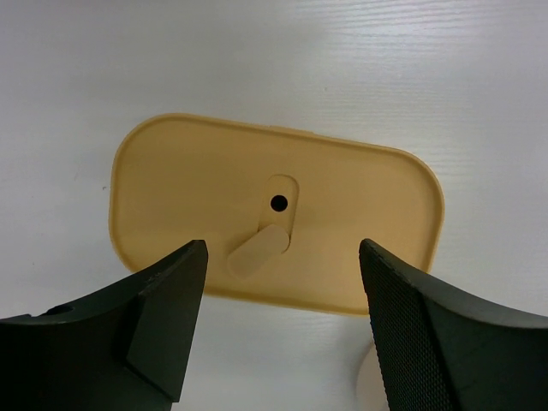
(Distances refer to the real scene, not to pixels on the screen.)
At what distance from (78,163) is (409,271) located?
0.763ft

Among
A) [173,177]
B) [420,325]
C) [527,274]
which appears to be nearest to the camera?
[420,325]

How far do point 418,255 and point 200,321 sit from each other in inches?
6.54

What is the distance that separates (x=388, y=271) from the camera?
11.0 cm

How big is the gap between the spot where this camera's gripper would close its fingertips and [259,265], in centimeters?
4.7

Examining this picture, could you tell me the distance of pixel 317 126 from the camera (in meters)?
0.229

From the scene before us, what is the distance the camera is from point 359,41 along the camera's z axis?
219 mm

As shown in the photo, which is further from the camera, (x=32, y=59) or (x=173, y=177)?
(x=32, y=59)

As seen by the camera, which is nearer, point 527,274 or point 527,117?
point 527,117

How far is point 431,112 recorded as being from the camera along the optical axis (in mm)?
226

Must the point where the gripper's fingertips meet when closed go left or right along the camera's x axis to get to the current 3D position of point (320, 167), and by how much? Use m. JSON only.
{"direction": "right", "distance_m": 0.023}

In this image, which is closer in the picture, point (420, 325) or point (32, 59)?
point (420, 325)

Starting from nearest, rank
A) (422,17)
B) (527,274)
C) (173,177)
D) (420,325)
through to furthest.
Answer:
1. (420,325)
2. (173,177)
3. (422,17)
4. (527,274)

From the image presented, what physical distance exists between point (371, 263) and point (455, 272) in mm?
151

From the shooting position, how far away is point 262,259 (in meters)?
0.193

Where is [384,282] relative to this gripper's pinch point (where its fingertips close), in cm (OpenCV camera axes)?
(3.5, 0.7, -3.6)

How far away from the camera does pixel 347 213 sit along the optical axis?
0.633ft

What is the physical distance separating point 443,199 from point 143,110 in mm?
201

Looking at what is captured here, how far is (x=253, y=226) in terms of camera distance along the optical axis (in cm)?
19.3

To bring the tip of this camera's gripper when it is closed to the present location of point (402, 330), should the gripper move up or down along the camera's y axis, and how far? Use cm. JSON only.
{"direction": "down", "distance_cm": 1.7}

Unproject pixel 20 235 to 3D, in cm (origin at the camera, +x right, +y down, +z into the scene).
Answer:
(-19.3, 2.2, 24.7)

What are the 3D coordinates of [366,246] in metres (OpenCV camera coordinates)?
(0.037, 0.017, 0.142)

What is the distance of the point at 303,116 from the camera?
228mm

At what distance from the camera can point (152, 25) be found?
0.220 metres

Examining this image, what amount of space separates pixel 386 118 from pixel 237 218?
0.123 metres

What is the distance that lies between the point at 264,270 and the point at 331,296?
0.144 feet

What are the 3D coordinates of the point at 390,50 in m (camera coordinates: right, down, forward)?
(0.074, -0.103, 0.219)
